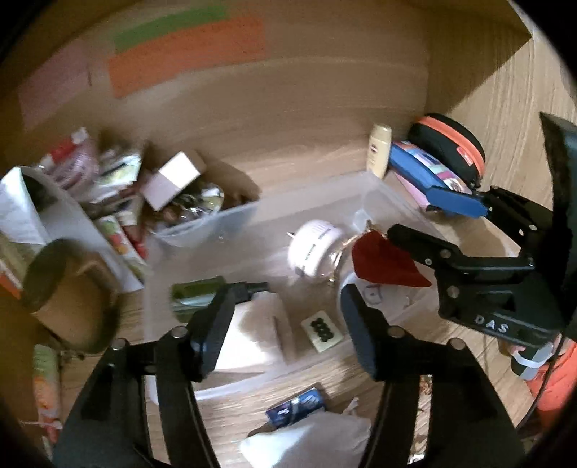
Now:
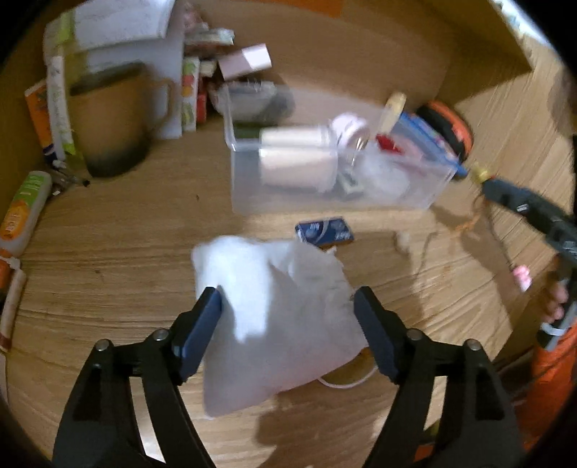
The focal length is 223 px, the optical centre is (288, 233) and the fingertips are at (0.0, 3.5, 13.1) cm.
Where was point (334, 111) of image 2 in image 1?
[296, 211]
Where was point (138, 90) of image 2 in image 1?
[75, 280]
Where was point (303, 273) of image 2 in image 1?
out of view
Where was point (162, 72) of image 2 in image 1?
[85, 241]
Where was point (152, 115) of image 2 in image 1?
[105, 283]
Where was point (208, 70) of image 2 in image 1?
[130, 219]
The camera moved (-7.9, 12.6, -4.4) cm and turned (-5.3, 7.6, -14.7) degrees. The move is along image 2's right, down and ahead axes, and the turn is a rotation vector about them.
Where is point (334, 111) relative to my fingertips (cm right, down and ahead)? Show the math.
Match in image 1: (296, 211)
Lens distortion: too large to triangulate
Depth by eye ≈ 28.1 cm
Right of the camera ≈ 6.6 cm
Down from the camera ≈ -17.6 cm
Offset = (right, down, depth) − fingertips = (6.6, -17.6, 28.1) − (0.0, 3.5, 13.1) = (6.6, -21.1, 15.0) cm
If I closed now, would that point be between the fingertips? no
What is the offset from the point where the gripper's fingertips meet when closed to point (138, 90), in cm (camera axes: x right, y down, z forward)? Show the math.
Match in image 1: (75, 280)
Lens distortion: too large to triangulate
Depth by eye ≈ 14.5 cm
Right of the camera ≈ -14.7 cm
Down from the camera ≈ -14.0 cm
Offset = (right, down, depth) − fingertips = (-14.7, -14.0, 14.5) − (0.0, 3.5, 13.1) = (-14.7, -17.5, 1.4) cm
If I closed now, would that point be between the fingertips? no
